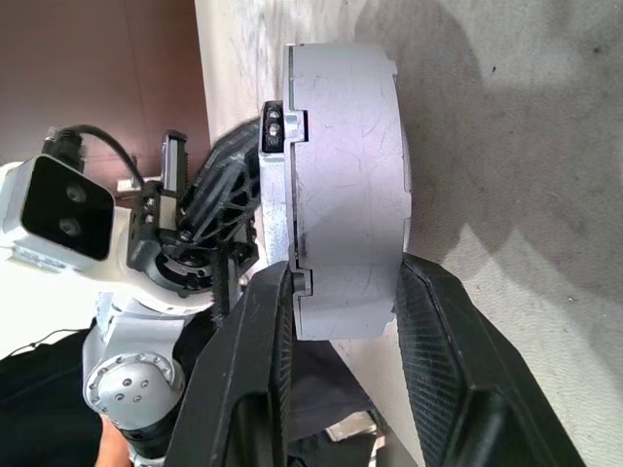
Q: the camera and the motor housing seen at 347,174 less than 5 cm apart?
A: No
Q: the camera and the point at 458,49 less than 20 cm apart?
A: Yes
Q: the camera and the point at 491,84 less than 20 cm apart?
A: Yes
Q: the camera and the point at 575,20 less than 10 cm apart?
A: Yes
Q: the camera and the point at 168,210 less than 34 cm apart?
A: Yes
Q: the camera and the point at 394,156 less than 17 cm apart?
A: Yes
